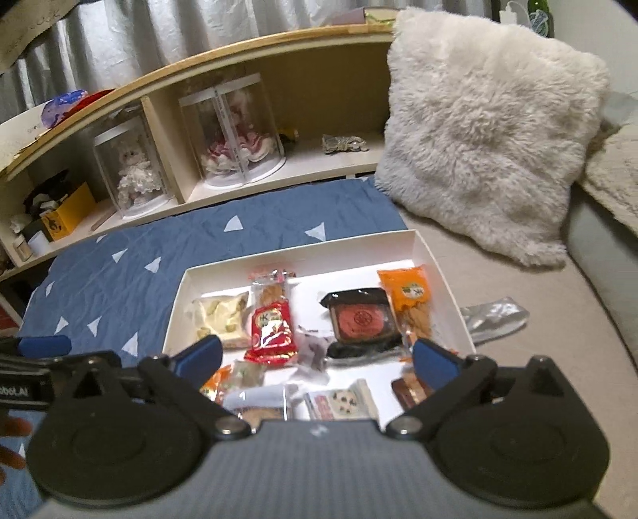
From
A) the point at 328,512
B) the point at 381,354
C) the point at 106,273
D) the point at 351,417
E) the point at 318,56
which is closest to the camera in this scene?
the point at 328,512

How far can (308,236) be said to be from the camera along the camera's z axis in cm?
45.2

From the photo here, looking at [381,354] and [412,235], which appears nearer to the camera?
[381,354]

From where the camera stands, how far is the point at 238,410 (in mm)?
256

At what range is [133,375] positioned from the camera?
0.07 metres

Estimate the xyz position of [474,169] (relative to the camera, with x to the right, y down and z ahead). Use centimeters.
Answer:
(20.9, -13.5, 34.5)

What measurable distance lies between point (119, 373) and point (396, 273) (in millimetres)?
318

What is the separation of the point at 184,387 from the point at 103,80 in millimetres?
977

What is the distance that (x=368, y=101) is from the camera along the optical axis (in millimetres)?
704

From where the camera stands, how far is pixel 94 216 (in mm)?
666

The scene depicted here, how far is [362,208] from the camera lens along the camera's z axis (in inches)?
18.82

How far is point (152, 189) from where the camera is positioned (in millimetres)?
575

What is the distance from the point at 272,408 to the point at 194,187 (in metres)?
0.54

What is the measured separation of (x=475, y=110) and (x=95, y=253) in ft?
2.42

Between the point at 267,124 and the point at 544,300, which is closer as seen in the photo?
the point at 544,300

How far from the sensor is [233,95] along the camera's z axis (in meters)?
0.48

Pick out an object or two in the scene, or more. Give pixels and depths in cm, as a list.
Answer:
- cream packet [221, 315]: 33.8 cm
- red packet [271, 325]: 32.4 cm
- white box [303, 250]: 38.0 cm
- orange packet [409, 296]: 32.3 cm
- silver wrapper [495, 317]: 31.5 cm
- dark wrapped cake [361, 317]: 30.8 cm

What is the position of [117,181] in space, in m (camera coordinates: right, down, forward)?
(-0.469, -0.206, 0.548)
